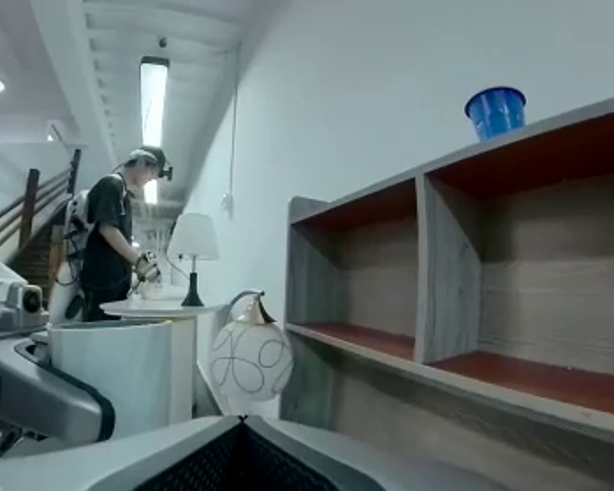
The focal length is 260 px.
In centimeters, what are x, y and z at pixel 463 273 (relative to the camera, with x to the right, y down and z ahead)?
(19.5, 2.9, 31.8)

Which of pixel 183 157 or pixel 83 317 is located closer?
pixel 83 317

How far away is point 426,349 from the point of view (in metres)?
0.27

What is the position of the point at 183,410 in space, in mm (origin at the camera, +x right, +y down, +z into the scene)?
(-479, 663, 857)

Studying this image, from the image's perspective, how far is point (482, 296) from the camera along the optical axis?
33.9 cm

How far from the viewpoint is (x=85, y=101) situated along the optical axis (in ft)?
5.48

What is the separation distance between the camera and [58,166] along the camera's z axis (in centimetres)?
360.4

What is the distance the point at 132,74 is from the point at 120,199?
4.489 feet

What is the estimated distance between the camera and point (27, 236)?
2689 mm

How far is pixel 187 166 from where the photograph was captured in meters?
3.44

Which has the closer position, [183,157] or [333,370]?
[333,370]

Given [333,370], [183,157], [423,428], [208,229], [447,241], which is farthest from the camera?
[183,157]

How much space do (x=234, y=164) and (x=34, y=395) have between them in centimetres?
158.8

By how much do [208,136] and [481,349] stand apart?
8.430ft

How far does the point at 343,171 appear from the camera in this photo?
67.2cm

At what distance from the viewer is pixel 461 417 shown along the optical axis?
31.5cm

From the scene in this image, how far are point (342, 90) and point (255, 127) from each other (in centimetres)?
68.3

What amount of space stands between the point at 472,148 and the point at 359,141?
1.325 feet

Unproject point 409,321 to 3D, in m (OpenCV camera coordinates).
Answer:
(0.174, 0.121, 0.434)

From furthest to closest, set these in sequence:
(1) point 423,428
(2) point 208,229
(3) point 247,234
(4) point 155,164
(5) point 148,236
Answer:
(5) point 148,236
(4) point 155,164
(3) point 247,234
(2) point 208,229
(1) point 423,428

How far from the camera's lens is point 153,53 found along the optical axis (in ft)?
5.38

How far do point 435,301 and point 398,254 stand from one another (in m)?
0.20

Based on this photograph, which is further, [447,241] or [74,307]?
[74,307]
